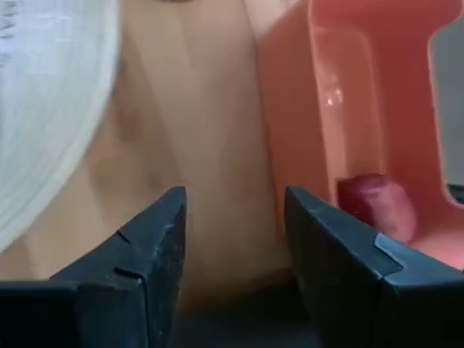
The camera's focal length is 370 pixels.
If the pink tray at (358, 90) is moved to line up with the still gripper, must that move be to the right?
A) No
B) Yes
A
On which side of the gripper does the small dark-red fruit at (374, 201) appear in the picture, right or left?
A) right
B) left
A
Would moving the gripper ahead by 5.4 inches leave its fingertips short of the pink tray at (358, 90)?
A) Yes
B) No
A
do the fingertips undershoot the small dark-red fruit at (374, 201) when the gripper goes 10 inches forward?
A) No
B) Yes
A
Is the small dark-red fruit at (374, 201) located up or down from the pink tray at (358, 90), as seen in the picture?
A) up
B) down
B
